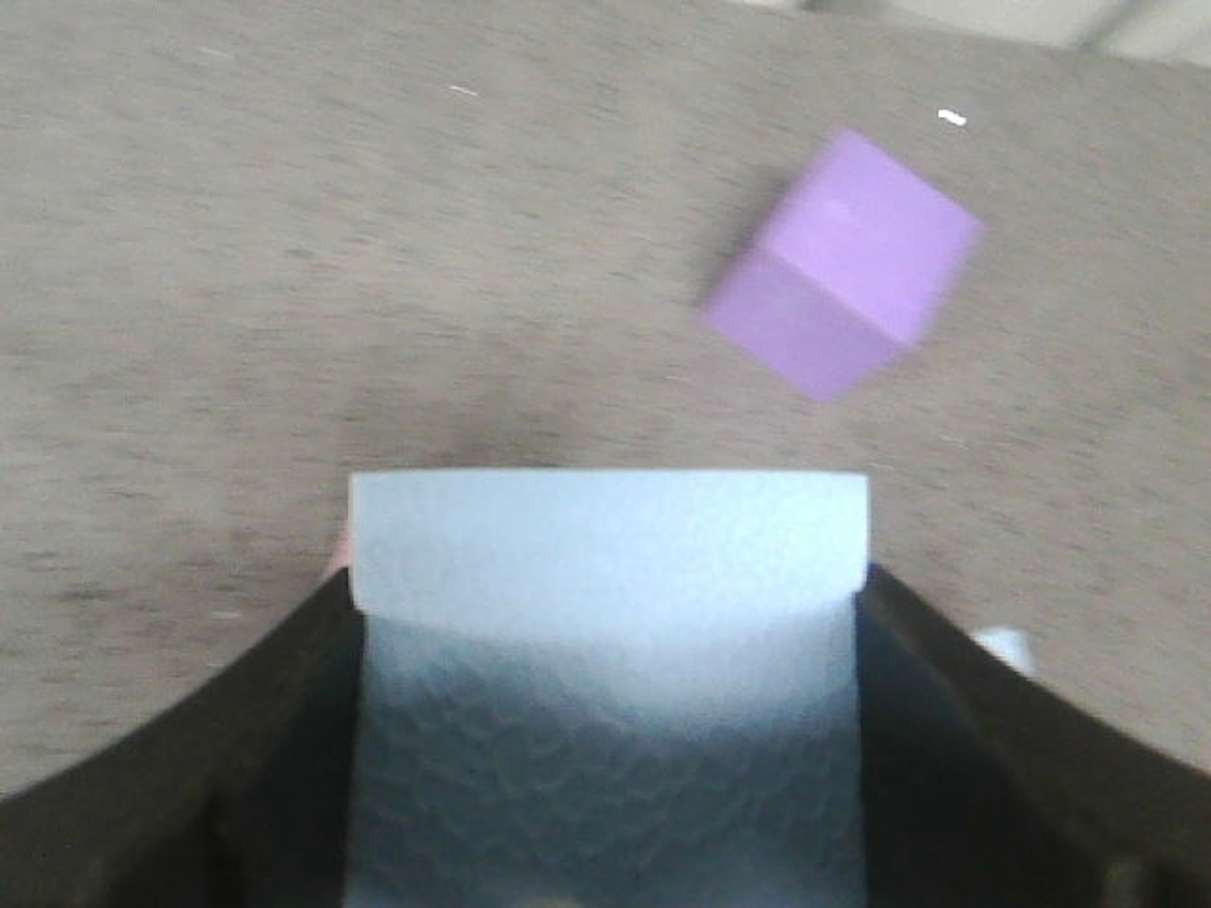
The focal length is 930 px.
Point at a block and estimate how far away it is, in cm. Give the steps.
Pixel: (846, 273)
Endpoints: (776, 371), (918, 177)
Apparent size = sqrt((918 - 776)^2 + (371 - 177)^2) = 240 px
True size ≈ 8.2 cm
Distance from the camera = focal length * true size / apparent size = 930 * 8.2 / 240 = 31.8 cm
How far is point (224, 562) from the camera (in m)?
0.28
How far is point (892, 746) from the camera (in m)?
0.10
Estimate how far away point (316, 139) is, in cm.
33.4
